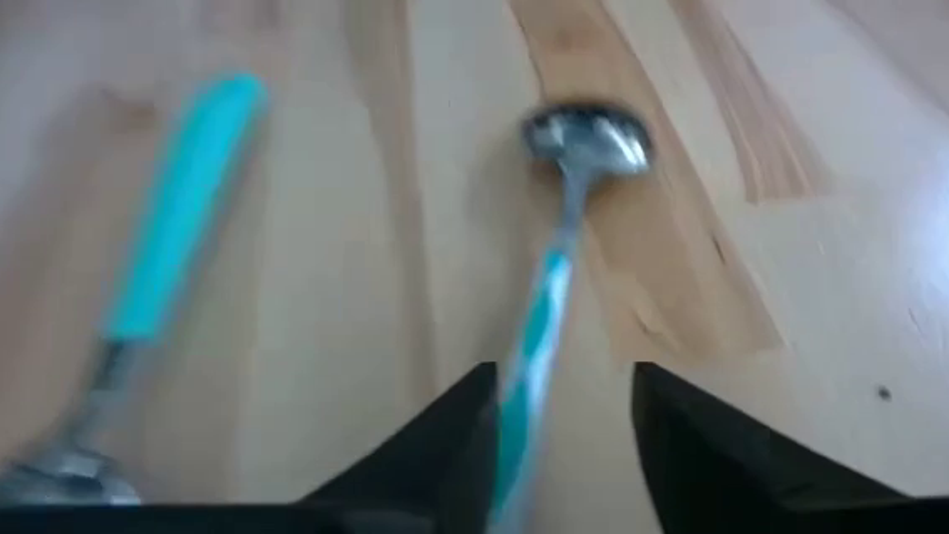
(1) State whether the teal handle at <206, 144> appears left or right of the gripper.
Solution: left
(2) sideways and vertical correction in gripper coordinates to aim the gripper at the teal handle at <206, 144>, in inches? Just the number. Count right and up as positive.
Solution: [-4.4, 1.6]
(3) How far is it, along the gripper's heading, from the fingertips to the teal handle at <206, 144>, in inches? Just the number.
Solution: 3.1
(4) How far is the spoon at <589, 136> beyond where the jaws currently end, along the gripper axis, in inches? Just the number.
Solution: 3.0
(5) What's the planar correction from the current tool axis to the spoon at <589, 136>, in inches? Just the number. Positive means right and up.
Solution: [0.3, 1.7]
